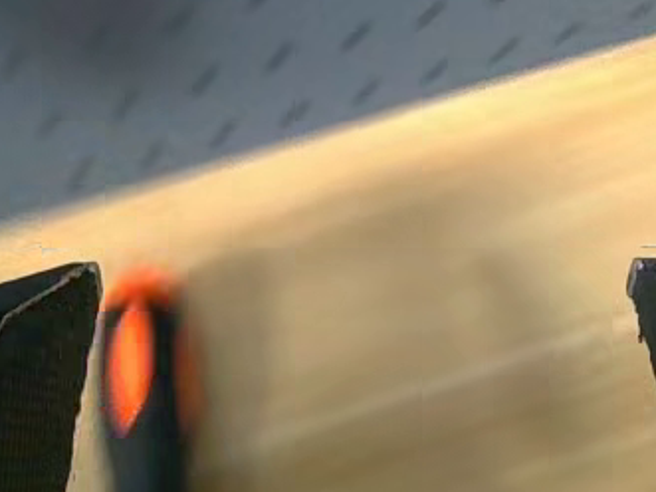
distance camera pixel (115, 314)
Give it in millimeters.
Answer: 206 mm
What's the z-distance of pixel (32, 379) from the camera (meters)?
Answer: 0.081 m
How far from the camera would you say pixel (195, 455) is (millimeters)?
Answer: 200 mm
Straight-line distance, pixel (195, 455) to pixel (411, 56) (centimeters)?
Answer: 13.4 cm
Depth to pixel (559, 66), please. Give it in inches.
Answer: 10.3 in
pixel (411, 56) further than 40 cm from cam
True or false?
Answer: False
